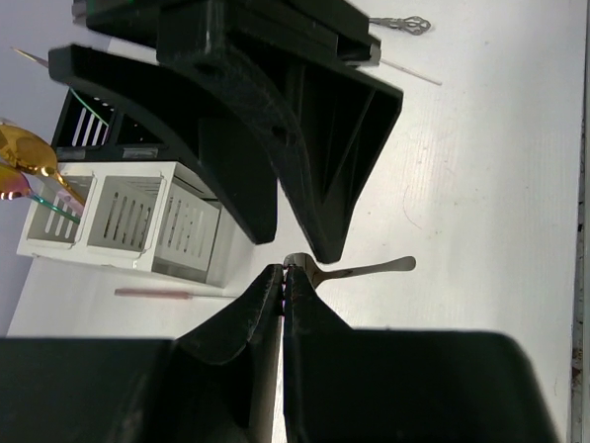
### Please compute the straight-line distance between the surface at <375, 185> and the silver fork at <366, 268>. In centimeters, please. Number only.
9.3

### closer one? the silver fork at <366, 268> / the ornate silver utensil at <400, 25>
silver fork

### depth check: the surface at <114, 246> beyond the pink stick at <173, 294>?
No

### Range to the surface at <375, 185> (centimeters)? Number only.
43.0

### Find the distance between the surface at <189, 190> and the camera. In centimeters, please. Number only.
40.2

### Find the depth of the surface at <541, 190>. In centimeters, please. Number only.
36.8

### Where along the depth axis is the surface at <392, 279>, counting from the camera (centimeters)? Number only.
39.3

### For the log: distance between the ornate silver utensil at <400, 25> and the pink stick at <173, 294> (centimeters)? Number only.
43.5

